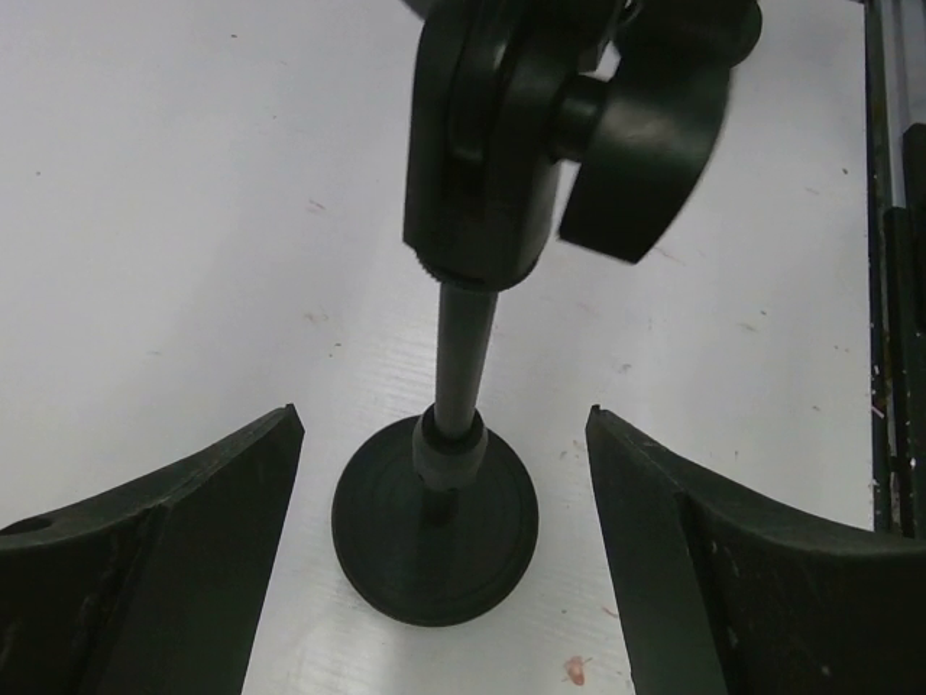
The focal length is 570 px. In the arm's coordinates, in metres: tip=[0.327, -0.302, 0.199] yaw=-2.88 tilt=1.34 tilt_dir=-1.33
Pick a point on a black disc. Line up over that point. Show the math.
Black disc: pixel (426, 571)
Where the gripper would land: (442, 425)
Gap right in the image ≈ -0.004 m
Gap up in the image ≈ -0.020 m
Image right, in the arm's axes = (cos(yaw), sin(yaw)) = (cos(-2.88), sin(-2.88)) = (-0.966, -0.259)
Image up, in the arm's axes = (-sin(yaw), cos(yaw)) = (0.259, -0.966)
Move = gap right · image right + gap up · image up = -0.004 · (-0.966, -0.259) + (-0.020) · (0.259, -0.966) = (-0.001, 0.020) m
Goal = tip + move = (0.327, -0.302) + (-0.001, 0.020) = (0.326, -0.282) m
Distance to move = √((-0.001)² + 0.020²) = 0.02002 m
Lined up already (within 0.02 m)? 0.02002 ≥ 0.02, so no
